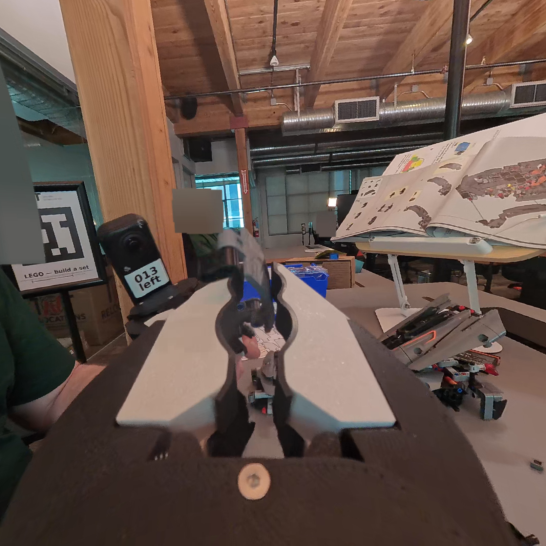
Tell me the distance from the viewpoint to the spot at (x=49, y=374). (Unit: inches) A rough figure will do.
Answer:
about 14in
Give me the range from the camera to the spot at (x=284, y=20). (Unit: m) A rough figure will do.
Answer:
about 3.51m
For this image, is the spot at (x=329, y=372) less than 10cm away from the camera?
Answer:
yes
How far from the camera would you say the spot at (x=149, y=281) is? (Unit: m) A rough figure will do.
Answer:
about 0.27m
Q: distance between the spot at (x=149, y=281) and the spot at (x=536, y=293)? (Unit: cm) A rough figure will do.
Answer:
about 287cm
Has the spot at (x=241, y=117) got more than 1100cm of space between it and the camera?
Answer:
no
